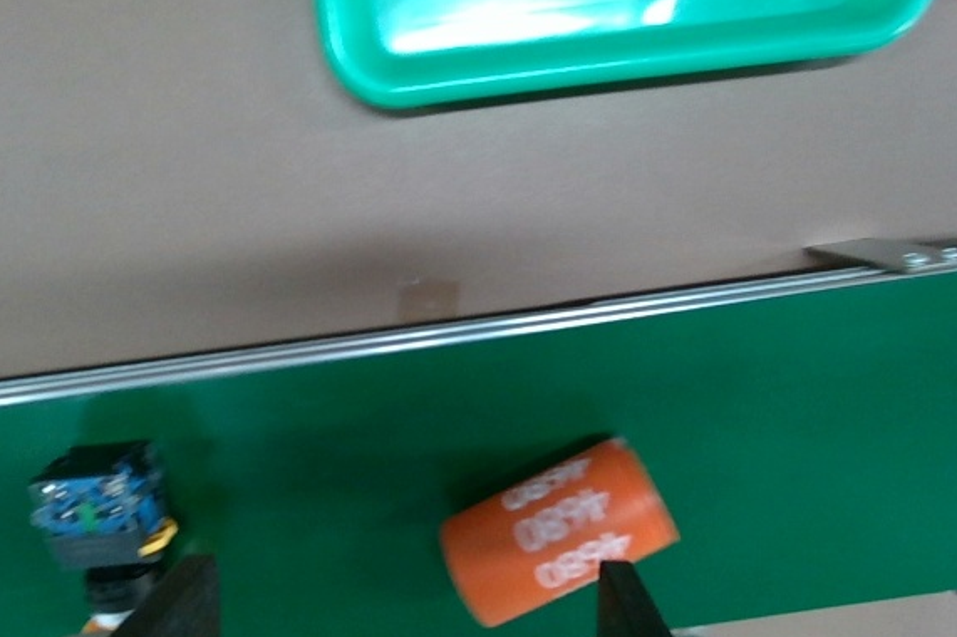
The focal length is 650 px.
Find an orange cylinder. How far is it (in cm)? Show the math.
Pixel: (558, 530)
Opposite edges: (452, 581), (653, 485)
Size in pixels = √((653 - 452)² + (581 - 485)²) = 223 px
Physical size ≈ 8.1 cm
Depth = focal length × physical size / size in pixels = 650 × 8.1 / 223 = 23.6 cm
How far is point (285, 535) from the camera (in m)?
0.269
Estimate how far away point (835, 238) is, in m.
0.315
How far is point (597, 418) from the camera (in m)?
0.259
